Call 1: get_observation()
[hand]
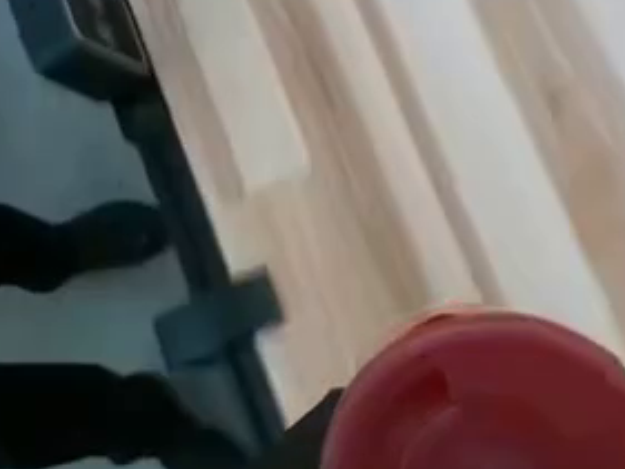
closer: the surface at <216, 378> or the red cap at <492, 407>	The red cap at <492, 407>
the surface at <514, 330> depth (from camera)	2.8 inches
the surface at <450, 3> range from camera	12.0 inches
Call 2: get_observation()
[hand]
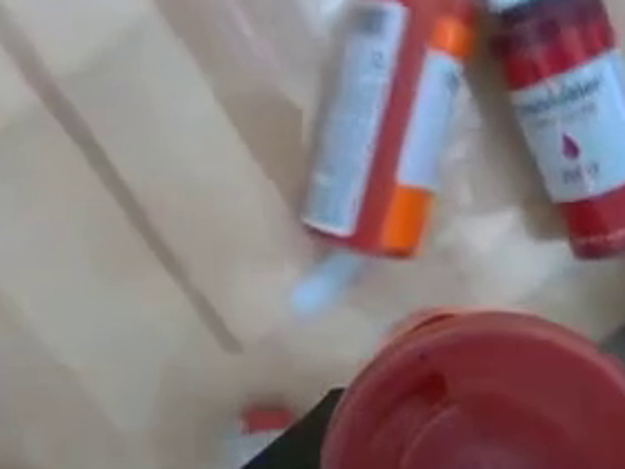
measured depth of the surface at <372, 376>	2.9 inches
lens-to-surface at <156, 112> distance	9.2 inches
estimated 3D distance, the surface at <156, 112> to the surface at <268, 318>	2.9 inches
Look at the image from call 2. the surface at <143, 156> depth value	9.2 inches
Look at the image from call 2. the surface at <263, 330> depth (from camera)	9.7 inches
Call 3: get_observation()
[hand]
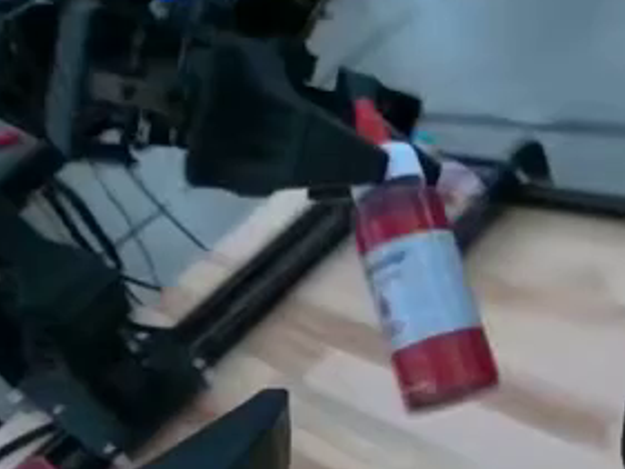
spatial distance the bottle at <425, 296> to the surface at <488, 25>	141.4 inches
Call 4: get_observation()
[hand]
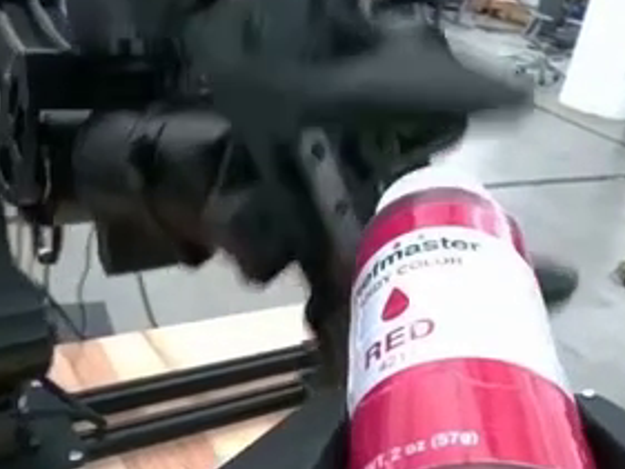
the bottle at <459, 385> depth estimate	3.3 inches
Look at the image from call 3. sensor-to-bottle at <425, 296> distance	10.0 inches
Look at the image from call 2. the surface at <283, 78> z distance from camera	9.2 inches
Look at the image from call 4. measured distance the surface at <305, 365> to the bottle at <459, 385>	27.9 inches
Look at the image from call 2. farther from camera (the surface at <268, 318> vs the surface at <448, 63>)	The surface at <268, 318>
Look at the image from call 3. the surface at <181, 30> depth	11.3 inches
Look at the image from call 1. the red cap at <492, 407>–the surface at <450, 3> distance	10.4 inches
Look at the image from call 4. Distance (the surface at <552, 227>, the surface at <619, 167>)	57.8 inches
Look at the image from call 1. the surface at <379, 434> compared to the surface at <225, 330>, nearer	The surface at <379, 434>
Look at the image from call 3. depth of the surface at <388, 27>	161.2 inches
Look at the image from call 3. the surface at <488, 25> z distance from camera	141.2 inches
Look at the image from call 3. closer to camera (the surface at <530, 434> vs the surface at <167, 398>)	The surface at <530, 434>
